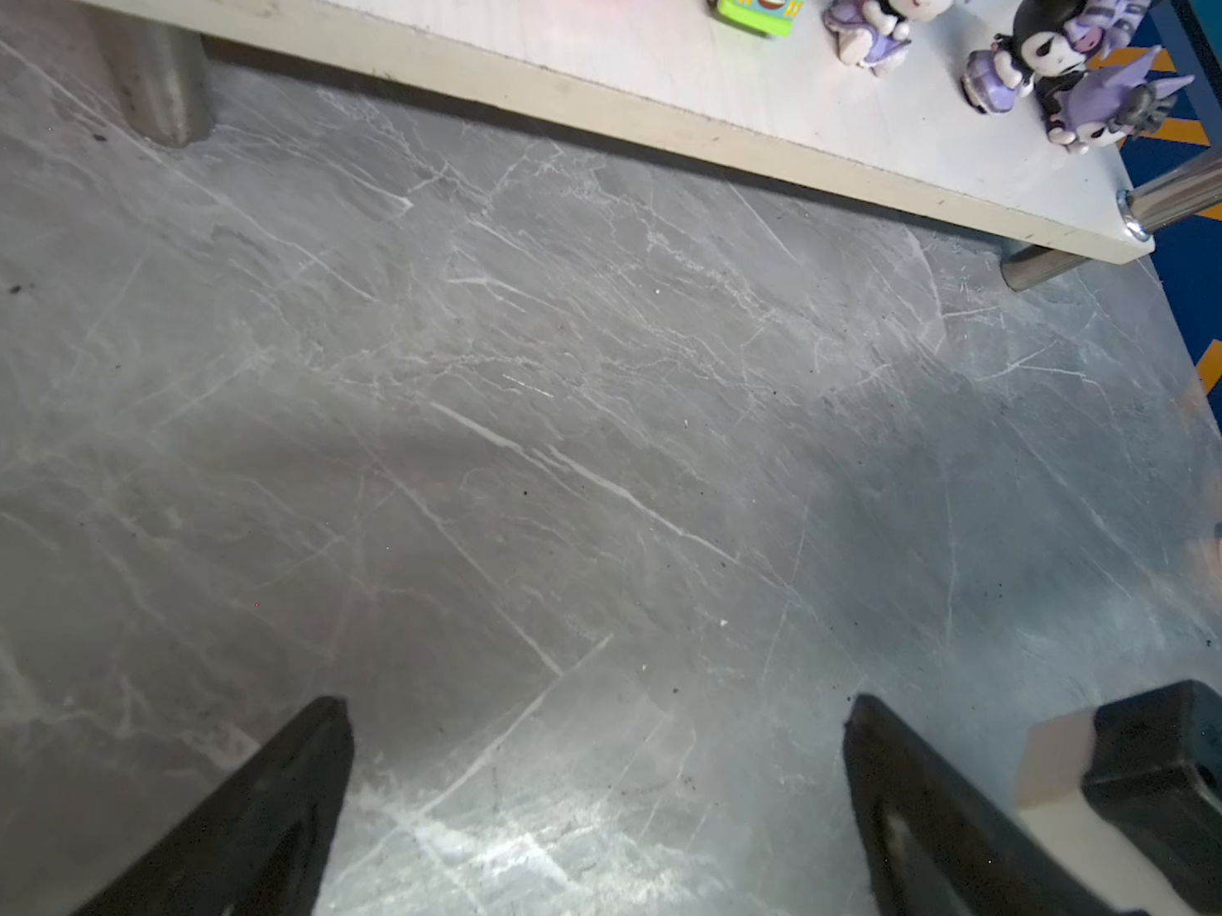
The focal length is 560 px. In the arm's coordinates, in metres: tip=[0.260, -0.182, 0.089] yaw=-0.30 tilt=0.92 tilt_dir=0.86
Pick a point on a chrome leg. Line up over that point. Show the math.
Chrome leg: at (151, 53)
Where the gripper would land: (475, 686)
Offset right in the image ~ -0.100 m
Offset up in the image ~ 0.137 m
Image right, in the arm's axes = (cos(yaw), sin(yaw)) = (cos(-0.30), sin(-0.30)) = (0.955, -0.296)
Image up, in the arm's axes = (-sin(yaw), cos(yaw)) = (0.296, 0.955)
Move = offset right * image right + offset up * image up = -0.100 * (0.955, -0.296) + 0.137 * (0.296, 0.955) = (-0.055, 0.160) m
New position = tip + move = (0.260, -0.182) + (-0.055, 0.160) = (0.205, -0.022) m
Distance to move = sqrt((-0.055)**2 + 0.160**2) = 0.169 m
Lined up to begin with (within 0.02 m)? 0.169 >= 0.02, so no
